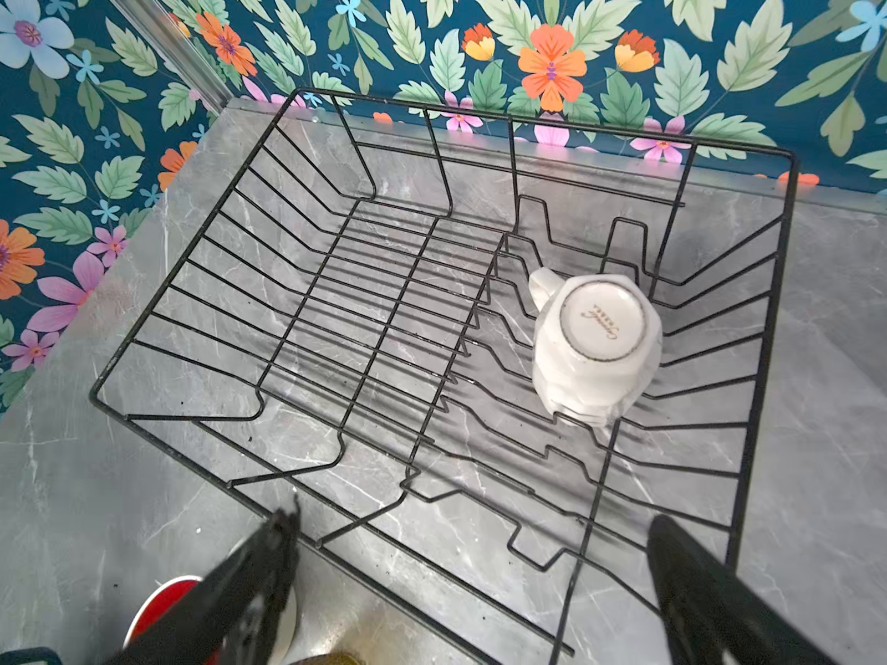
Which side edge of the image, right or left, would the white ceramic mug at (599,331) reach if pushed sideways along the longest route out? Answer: left
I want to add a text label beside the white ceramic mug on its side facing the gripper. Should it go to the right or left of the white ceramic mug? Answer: left
